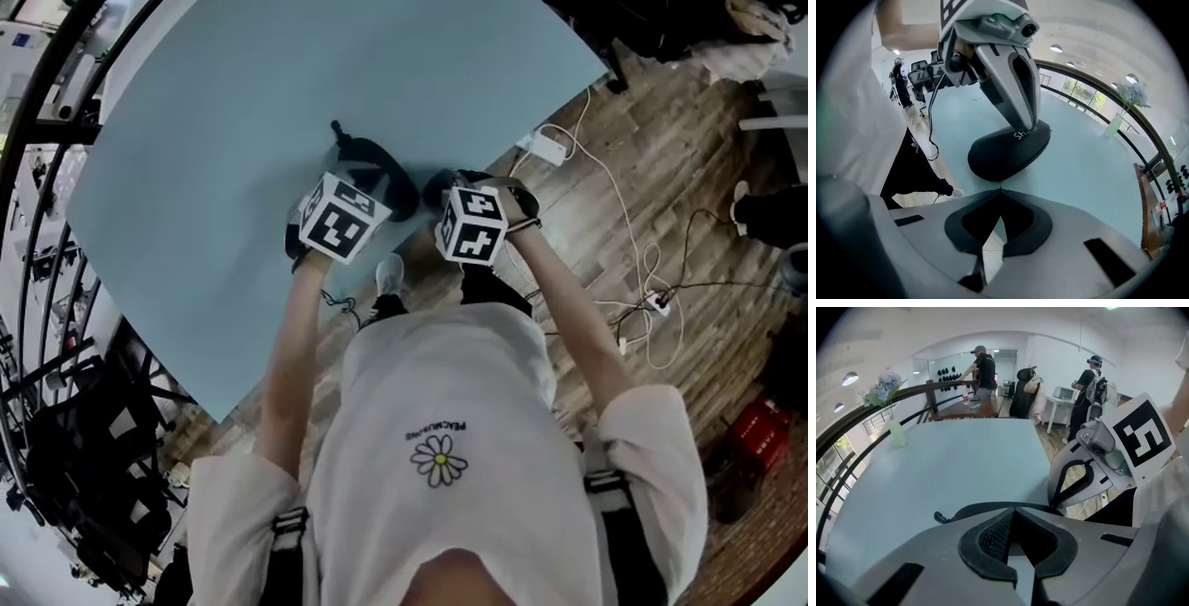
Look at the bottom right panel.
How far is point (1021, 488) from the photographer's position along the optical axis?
0.637ft

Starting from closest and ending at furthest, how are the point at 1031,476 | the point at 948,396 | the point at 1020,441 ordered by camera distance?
the point at 1031,476 < the point at 1020,441 < the point at 948,396

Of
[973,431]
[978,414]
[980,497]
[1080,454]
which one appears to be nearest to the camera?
[1080,454]

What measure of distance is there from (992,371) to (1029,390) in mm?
1096

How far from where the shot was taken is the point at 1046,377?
177.0 centimetres

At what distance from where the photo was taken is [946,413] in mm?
762

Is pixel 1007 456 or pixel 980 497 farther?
pixel 1007 456

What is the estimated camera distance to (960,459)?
10.39 inches

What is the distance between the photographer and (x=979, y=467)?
0.786ft

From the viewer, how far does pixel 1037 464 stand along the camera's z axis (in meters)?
0.243

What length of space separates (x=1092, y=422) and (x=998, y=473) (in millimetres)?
205

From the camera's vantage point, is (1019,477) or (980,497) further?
(1019,477)

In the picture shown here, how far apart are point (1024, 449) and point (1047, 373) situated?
2538 millimetres

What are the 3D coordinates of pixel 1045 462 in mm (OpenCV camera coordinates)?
(116, 17, 247)

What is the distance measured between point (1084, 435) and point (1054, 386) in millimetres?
2673

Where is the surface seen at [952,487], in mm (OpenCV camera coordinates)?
(-110, 66, 197)

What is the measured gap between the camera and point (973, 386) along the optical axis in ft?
6.009

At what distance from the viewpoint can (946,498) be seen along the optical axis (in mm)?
177

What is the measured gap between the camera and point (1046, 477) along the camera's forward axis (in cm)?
21.2

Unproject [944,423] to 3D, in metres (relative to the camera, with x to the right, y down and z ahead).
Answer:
(-0.323, -0.181, 0.491)

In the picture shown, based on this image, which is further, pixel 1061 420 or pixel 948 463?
pixel 1061 420

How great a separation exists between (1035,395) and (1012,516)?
3.446 ft

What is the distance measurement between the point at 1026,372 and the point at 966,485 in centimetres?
120.8
